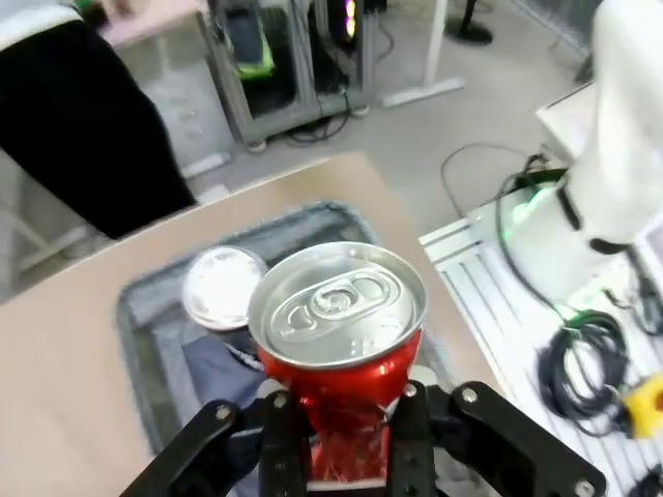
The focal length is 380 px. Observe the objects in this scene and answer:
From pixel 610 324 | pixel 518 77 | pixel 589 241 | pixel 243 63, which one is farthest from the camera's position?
pixel 518 77

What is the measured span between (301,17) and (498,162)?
985mm

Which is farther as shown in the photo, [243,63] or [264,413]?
[243,63]

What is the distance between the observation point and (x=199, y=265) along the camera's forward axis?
22.7 cm

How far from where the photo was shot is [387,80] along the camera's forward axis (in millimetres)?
1711

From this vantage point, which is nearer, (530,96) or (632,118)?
(632,118)

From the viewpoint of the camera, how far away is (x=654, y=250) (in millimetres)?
443

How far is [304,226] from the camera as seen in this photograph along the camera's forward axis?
316 millimetres

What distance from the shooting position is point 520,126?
155.9 cm

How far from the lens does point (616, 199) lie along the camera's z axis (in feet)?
0.959

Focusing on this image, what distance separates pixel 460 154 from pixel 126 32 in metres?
1.330

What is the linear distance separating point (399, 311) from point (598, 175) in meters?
0.328

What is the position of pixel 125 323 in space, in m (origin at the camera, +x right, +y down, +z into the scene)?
(-0.167, 0.056, 0.271)

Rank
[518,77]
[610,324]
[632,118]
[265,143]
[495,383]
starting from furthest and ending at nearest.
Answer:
[518,77] → [265,143] → [610,324] → [495,383] → [632,118]

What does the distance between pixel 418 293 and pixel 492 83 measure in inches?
78.75

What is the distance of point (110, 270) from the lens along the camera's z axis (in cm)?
37.5

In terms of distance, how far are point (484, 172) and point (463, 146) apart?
0.153 meters

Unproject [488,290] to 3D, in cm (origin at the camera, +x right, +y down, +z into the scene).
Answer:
(22.0, 5.0, 49.5)

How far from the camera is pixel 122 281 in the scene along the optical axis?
36.9cm

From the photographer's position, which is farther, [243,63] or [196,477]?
[243,63]

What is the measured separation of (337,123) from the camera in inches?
62.46

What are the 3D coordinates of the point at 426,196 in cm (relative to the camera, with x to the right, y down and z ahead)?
(36.3, -22.4, 140.0)

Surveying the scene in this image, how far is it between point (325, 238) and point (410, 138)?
1.342m
